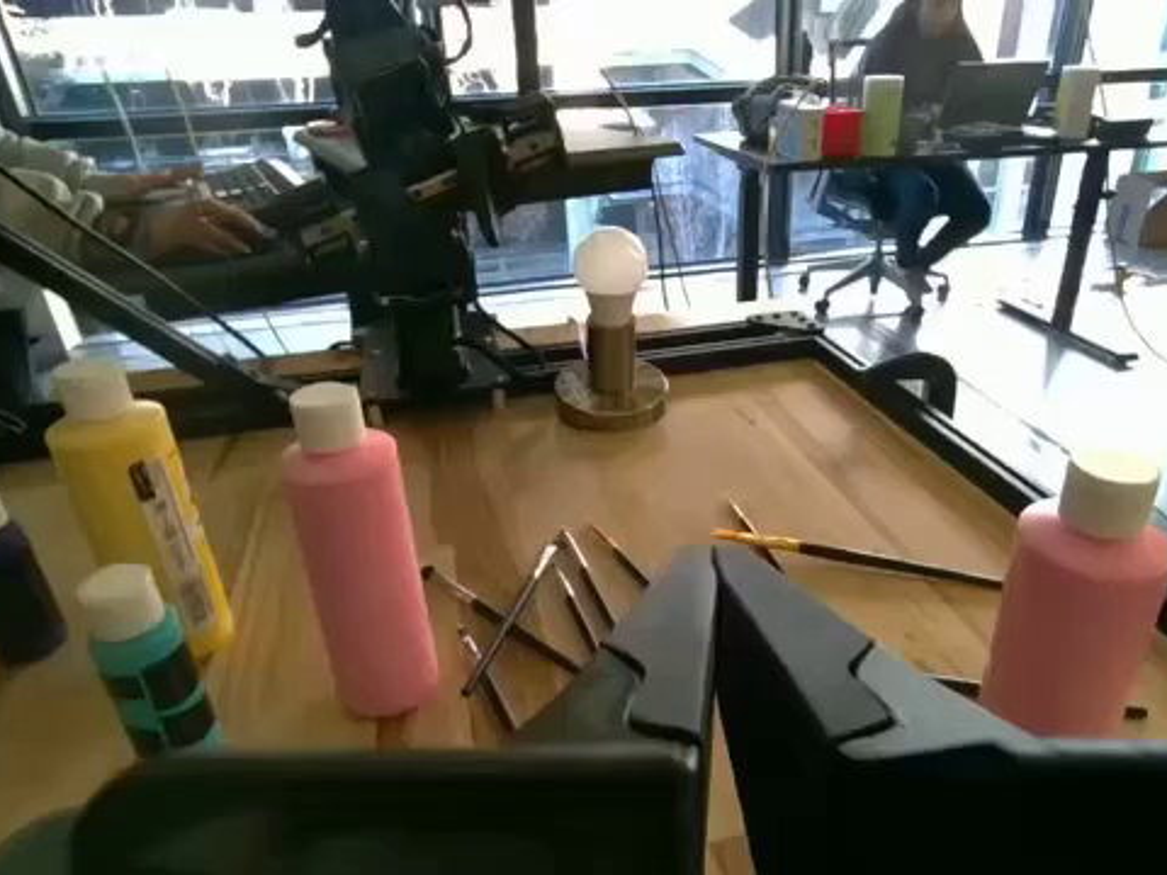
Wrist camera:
One statement says the tall pink bottle near x=344, y=458 is right of the image centre; another says it is left. Which should be rejected, the second or the first? the first
If the tall pink bottle near x=344, y=458 is pushed straight away from the cap near x=1109, y=477, which way does the tall pink bottle near x=344, y=458 slide in the image, right or left? left
